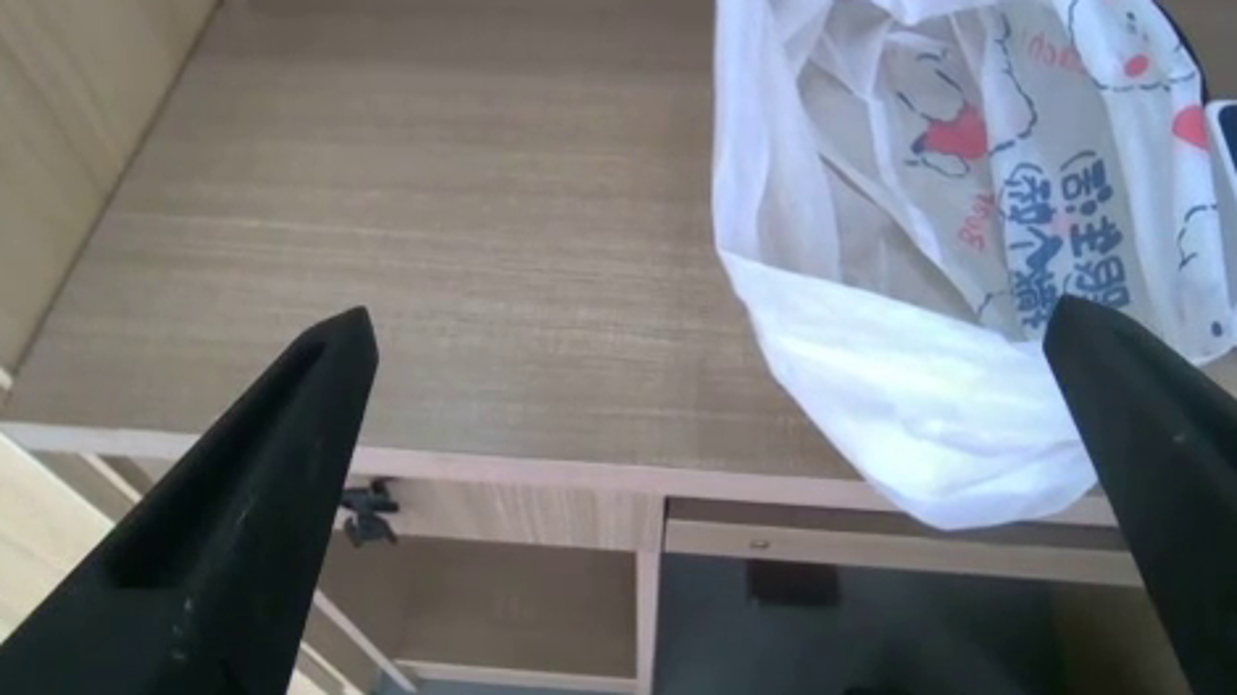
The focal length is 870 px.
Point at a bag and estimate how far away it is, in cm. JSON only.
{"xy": [961, 159], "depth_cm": 50.2}
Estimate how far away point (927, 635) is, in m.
1.066
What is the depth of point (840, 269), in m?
0.447
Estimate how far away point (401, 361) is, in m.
0.425
